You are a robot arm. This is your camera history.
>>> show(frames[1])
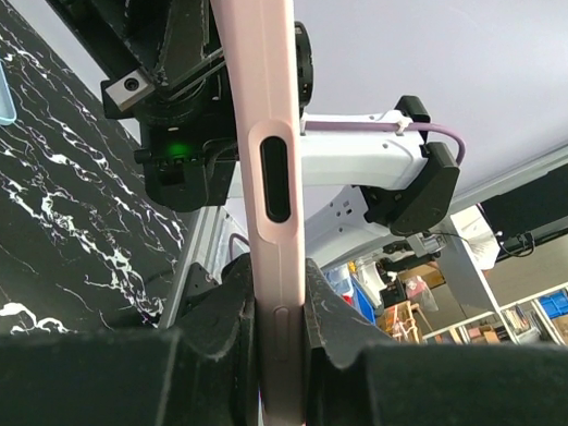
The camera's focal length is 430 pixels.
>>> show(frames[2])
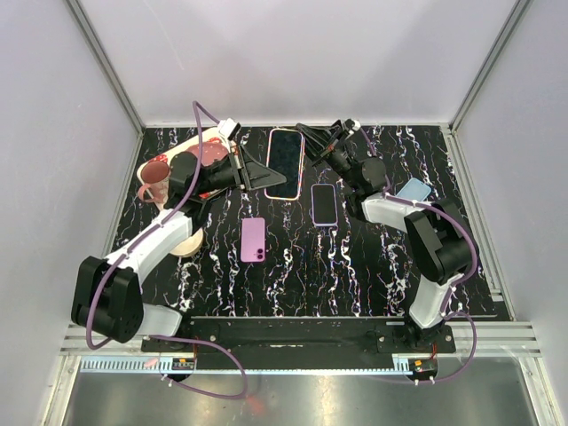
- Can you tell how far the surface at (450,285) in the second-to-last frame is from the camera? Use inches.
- Around 49.1in.
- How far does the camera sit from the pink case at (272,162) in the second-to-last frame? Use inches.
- Looks like 3.3in.
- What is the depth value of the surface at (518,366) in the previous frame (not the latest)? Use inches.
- 1.3in, roughly.
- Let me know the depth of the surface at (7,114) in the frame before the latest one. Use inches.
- I'd estimate 20.0in.
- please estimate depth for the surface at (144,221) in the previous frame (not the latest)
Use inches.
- I'd estimate 26.0in.
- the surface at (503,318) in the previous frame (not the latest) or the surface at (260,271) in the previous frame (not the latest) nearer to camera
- The surface at (260,271) in the previous frame (not the latest) is closest.
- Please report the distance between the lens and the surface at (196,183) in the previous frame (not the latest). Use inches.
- 12.0in or so.
